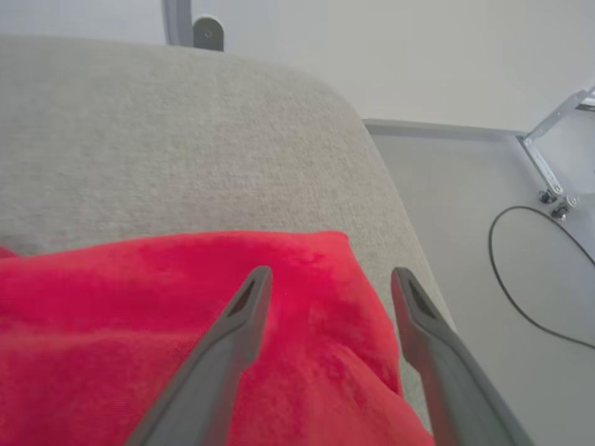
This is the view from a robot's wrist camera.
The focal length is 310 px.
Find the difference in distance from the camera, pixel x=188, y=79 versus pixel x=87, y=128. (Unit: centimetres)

5.6

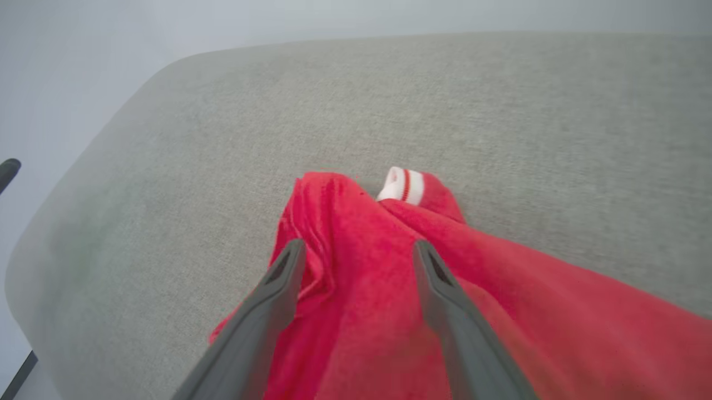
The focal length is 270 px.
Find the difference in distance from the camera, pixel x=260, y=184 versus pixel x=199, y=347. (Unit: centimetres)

4.8

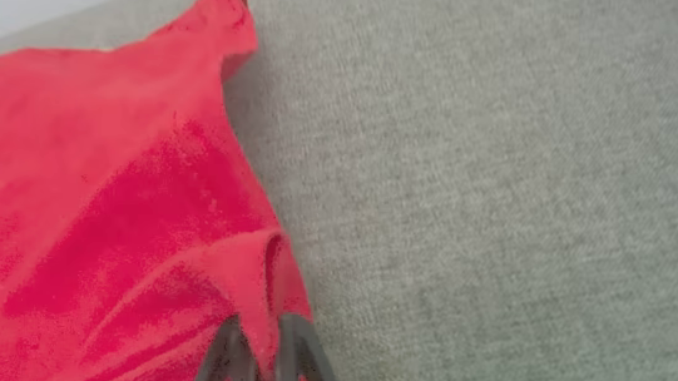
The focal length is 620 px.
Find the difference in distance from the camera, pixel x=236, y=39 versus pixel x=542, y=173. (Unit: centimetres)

3.4

